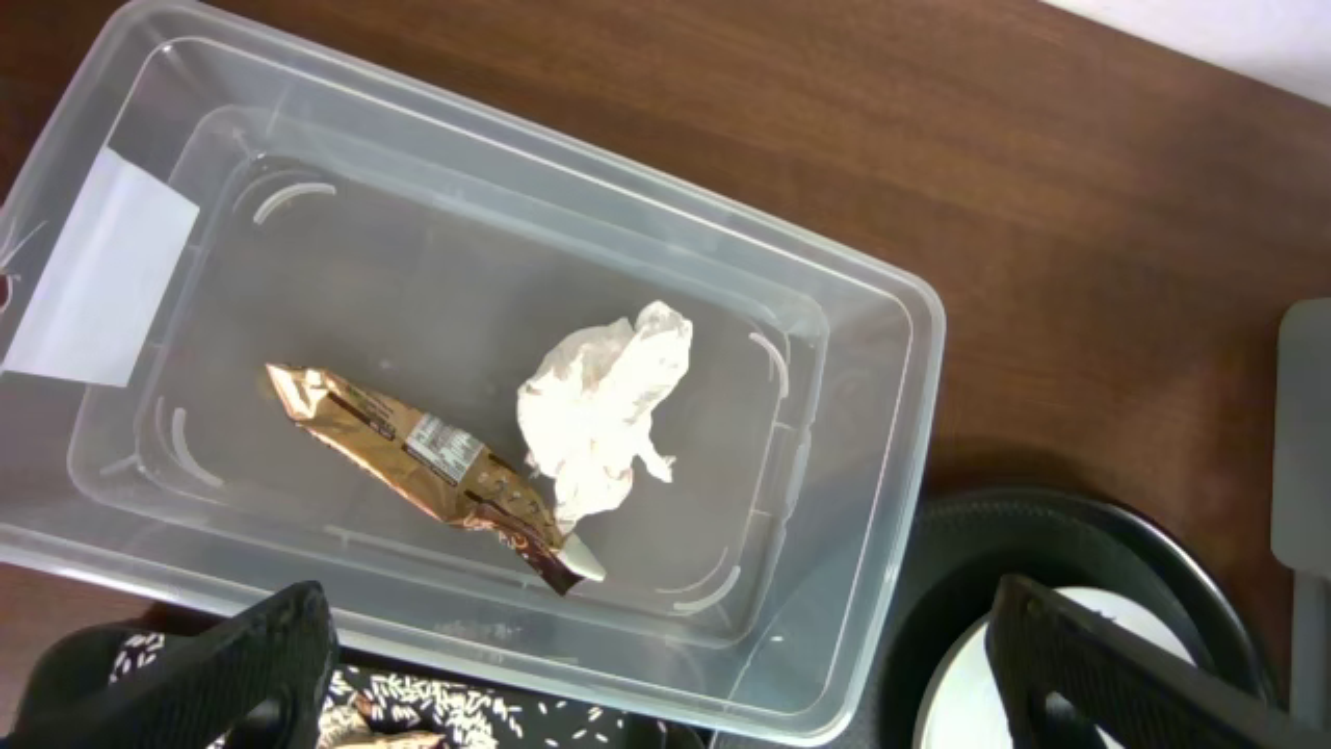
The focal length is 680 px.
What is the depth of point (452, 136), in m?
0.26
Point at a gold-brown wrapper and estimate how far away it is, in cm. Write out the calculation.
Pixel: (427, 458)
Opposite edges: (287, 366), (561, 548)
Size in pixels = sqrt((561 - 287)^2 + (548 - 366)^2) = 329 px
True size ≈ 13.9 cm
Depth = focal length * true size / size in pixels = 680 * 13.9 / 329 = 28.7 cm
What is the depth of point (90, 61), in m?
0.22
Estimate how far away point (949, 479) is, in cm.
38.6
